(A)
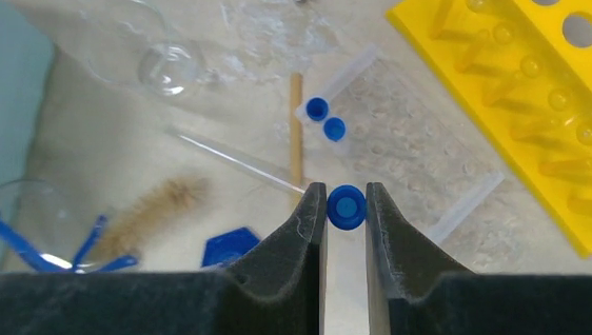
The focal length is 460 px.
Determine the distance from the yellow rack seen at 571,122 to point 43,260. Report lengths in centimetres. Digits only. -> 37.1
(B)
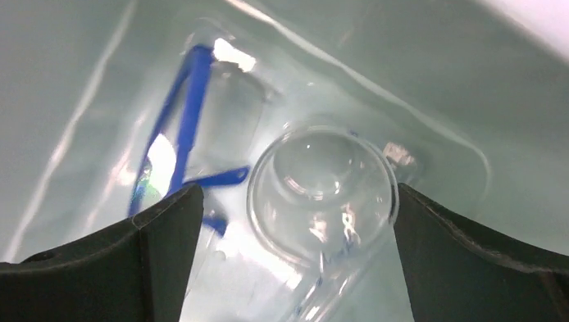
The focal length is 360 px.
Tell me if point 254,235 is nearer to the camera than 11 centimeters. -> no
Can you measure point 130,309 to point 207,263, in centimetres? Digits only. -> 12.9
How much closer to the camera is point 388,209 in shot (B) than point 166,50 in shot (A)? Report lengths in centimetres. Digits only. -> 17.4
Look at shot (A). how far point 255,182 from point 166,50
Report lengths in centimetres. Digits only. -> 12.5
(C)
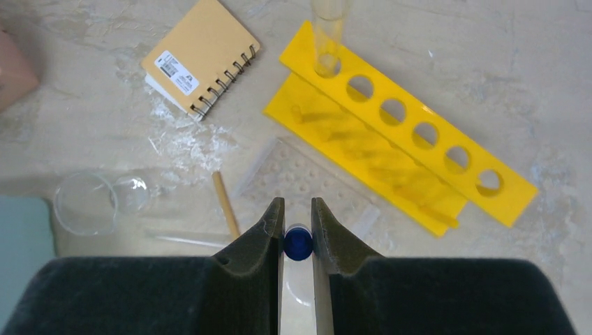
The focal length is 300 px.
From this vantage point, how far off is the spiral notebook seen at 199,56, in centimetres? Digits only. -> 31.5
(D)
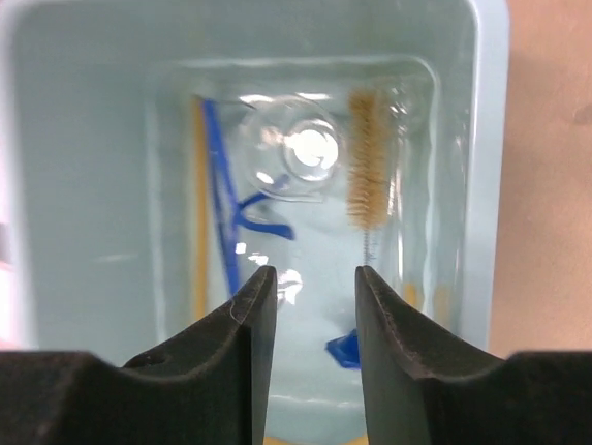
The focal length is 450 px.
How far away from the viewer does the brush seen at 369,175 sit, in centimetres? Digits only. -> 27.3
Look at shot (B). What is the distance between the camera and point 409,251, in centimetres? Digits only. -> 12.3
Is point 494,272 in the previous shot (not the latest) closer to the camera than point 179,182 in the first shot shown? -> yes
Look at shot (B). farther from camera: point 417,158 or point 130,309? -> point 417,158
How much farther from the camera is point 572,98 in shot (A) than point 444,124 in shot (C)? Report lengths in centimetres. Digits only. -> 7.1
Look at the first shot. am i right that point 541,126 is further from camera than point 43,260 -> no
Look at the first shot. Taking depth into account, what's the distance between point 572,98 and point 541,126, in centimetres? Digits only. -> 6.5
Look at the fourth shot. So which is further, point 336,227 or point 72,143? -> point 336,227
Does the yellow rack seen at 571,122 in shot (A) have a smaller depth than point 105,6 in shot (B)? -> no
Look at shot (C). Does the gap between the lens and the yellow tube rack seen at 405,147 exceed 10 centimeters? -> yes
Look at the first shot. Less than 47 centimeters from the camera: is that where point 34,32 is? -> yes
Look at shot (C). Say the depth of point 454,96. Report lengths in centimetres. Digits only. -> 32.6
